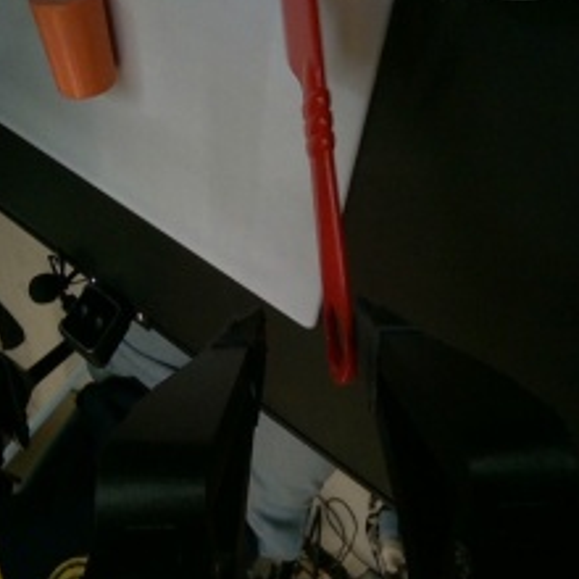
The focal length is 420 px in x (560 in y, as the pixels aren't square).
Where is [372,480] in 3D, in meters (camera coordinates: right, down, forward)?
(0.060, 0.103, 0.301)

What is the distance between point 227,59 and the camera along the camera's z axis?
195mm

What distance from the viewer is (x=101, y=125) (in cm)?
26.5

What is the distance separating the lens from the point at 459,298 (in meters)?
0.20

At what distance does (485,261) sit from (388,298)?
0.05 m

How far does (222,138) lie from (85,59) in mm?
73

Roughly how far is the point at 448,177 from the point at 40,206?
0.35 m

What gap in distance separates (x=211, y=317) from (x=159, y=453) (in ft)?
0.77

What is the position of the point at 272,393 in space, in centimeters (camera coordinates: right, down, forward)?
(-1.3, 5.9, 31.5)

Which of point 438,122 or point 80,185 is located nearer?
point 438,122

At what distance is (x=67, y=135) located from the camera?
291mm

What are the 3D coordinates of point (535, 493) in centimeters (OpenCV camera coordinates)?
(4.2, 2.6, 7.1)

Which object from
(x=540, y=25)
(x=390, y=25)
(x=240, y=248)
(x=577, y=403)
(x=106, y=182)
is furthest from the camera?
(x=106, y=182)

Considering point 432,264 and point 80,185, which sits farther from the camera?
point 80,185

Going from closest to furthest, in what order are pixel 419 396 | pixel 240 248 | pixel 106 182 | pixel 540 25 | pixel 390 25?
pixel 419 396, pixel 540 25, pixel 390 25, pixel 240 248, pixel 106 182

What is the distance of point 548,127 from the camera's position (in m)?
0.14

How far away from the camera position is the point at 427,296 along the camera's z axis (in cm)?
20.4

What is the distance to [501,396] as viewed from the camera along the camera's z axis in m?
0.08

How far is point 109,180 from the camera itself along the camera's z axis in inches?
11.40

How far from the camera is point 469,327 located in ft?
0.66

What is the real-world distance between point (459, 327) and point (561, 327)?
0.04 meters

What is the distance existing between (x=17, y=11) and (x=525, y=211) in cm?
30.3
